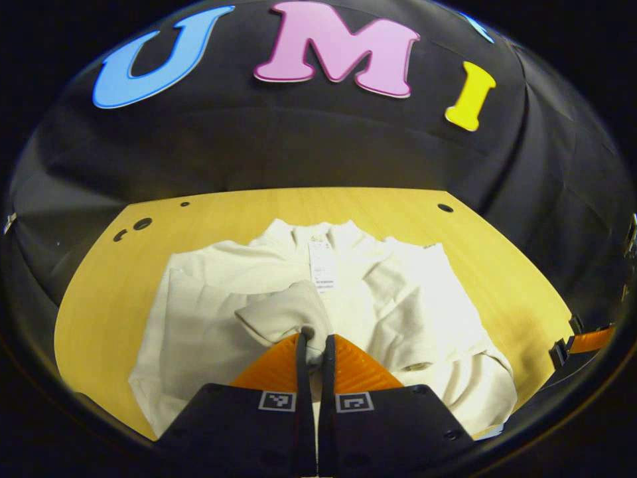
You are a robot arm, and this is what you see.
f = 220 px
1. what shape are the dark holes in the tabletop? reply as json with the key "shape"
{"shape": "round"}
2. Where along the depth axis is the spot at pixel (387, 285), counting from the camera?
approx. 27.6 cm
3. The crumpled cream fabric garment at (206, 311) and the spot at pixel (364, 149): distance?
approx. 53.1 cm
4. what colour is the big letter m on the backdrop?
the letter m is pink with a darker pink edge.
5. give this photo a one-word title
folding
